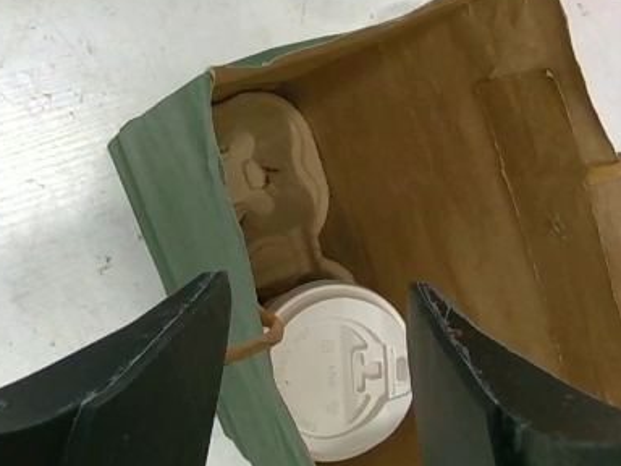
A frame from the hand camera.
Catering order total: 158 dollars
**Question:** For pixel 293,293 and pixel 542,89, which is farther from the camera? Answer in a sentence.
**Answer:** Of pixel 293,293 and pixel 542,89, the one farther from the camera is pixel 293,293.

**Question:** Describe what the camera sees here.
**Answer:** An open paper bag, green outside and brown inside, lies on a scuffed white surface. Inside it are a cup with a white lid and a molded brown pulp carrier. Two dark gripper fingers reach in from the bottom of the view.

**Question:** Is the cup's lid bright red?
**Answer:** No, it's white.

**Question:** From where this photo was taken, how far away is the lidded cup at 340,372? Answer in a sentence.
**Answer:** Seen from the camera, the lidded cup at 340,372 lies at a depth of 12.4 inches.

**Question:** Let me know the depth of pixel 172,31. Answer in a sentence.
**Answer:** Looking through the camera, pixel 172,31 is about 16.1 inches away.

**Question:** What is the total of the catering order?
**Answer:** 158 dollars

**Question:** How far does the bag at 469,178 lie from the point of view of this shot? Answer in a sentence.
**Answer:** The bag at 469,178 lies at roughly 10.7 inches from the camera.

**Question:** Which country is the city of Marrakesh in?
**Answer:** Morocco

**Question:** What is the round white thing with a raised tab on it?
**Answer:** It is the plastic lid of a takeaway cup.

